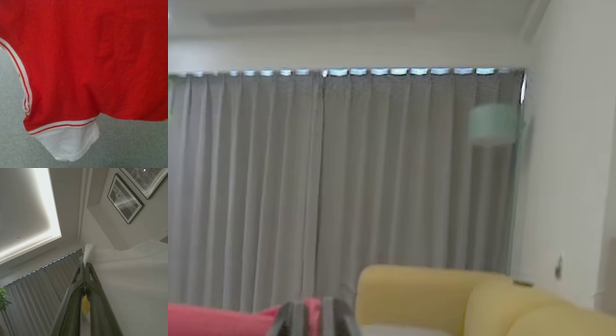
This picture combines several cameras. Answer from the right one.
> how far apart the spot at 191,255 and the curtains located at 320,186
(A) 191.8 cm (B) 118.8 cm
(B) 118.8 cm
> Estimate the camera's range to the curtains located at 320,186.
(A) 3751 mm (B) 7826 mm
(A) 3751 mm
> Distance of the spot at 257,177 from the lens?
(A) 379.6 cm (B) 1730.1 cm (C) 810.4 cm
(A) 379.6 cm
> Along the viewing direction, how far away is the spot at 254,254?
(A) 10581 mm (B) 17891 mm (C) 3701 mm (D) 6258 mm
(C) 3701 mm
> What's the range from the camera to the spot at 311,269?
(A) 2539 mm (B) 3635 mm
(B) 3635 mm
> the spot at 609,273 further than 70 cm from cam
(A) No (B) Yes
(B) Yes
